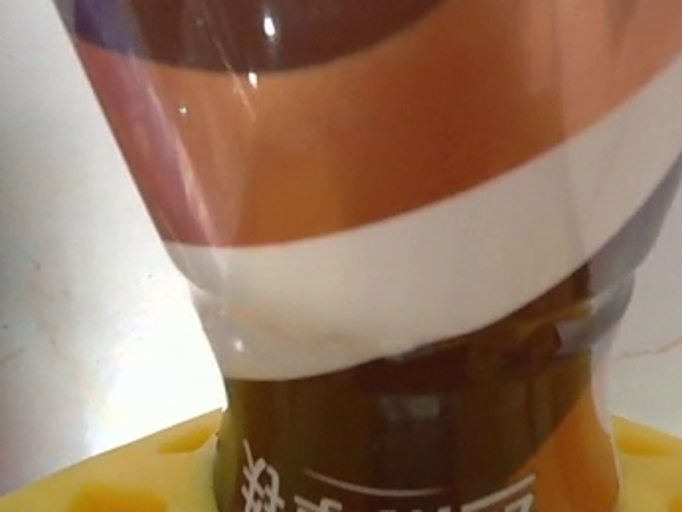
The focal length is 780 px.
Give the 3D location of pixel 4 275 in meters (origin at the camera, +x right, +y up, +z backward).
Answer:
(-0.051, -0.003, -0.124)

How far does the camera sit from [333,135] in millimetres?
45

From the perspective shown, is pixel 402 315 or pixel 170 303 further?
pixel 170 303

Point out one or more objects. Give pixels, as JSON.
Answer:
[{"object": "brown bottle", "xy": [388, 97]}]

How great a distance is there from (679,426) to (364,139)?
0.312 feet

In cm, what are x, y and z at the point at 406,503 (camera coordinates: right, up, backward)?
(0.5, -1.8, -5.8)

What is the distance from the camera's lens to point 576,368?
0.194ft

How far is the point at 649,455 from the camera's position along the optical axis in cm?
7.9

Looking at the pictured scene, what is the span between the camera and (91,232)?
0.121m

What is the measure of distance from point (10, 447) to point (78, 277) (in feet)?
0.098

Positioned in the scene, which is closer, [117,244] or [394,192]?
[394,192]

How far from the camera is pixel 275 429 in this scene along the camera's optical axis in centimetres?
5.9

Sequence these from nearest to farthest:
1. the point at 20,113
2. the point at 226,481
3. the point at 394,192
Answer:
1. the point at 394,192
2. the point at 226,481
3. the point at 20,113

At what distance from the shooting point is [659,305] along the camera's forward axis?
0.115 m

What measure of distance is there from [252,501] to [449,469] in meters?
0.018

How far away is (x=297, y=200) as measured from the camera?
0.151 feet

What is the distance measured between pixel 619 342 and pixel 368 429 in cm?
7.3

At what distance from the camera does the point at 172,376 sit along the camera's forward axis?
0.124 m
